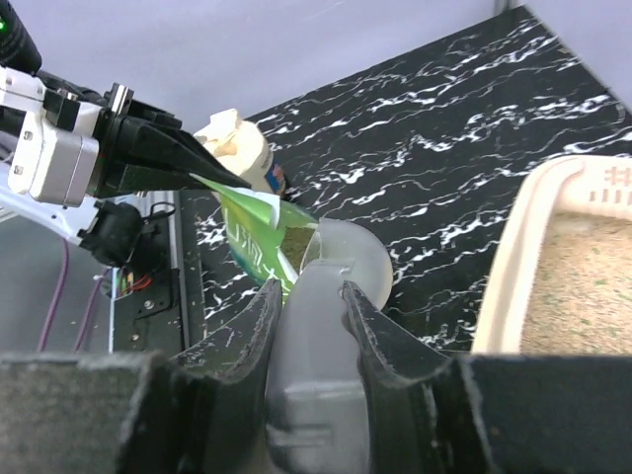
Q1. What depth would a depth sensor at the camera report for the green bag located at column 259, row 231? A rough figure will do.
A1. Its depth is about 14 inches.

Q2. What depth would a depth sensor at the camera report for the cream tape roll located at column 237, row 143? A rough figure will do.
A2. Its depth is about 23 inches.

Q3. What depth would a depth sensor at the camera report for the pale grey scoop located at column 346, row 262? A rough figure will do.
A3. Its depth is about 7 inches.

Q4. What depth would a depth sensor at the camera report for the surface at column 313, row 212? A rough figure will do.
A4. Its depth is about 25 inches.

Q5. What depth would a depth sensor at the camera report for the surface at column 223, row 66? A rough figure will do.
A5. Its depth is about 28 inches.

